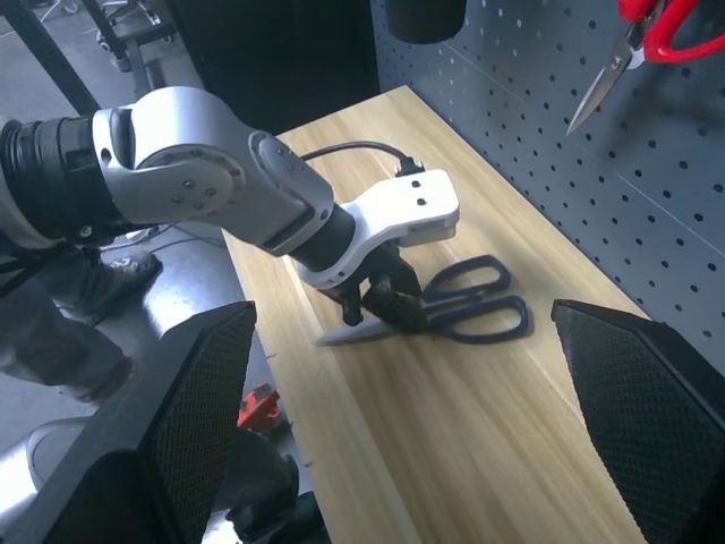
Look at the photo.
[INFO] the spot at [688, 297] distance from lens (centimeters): 30.4
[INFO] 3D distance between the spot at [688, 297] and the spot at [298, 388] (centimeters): 29.1
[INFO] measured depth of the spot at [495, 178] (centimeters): 46.8
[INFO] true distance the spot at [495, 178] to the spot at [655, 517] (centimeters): 43.1
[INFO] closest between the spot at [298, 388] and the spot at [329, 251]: spot at [329, 251]
